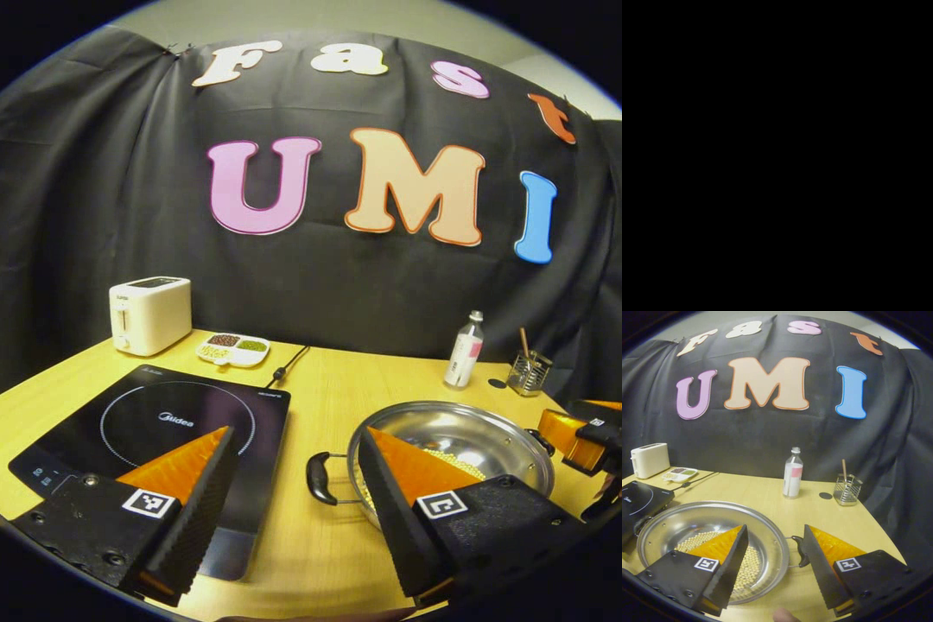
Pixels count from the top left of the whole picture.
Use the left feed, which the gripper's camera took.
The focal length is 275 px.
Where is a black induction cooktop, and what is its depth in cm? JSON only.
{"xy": [161, 423], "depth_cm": 27.8}
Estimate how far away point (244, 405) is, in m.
0.348
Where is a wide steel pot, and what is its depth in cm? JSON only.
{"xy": [480, 432], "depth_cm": 27.7}
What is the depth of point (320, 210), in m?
0.587
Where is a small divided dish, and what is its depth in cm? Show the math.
Pixel: (233, 349)
Endpoints: (199, 347), (268, 353)
Size in pixels = √((268 - 199)² + (353 - 347)²) = 69 px
Physical size ≈ 15.6 cm
Distance = focal length × physical size / size in pixels = 275 × 15.6 / 69 = 62.2 cm
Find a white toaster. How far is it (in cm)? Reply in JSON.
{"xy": [150, 313], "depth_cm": 50.3}
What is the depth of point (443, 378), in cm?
55.0
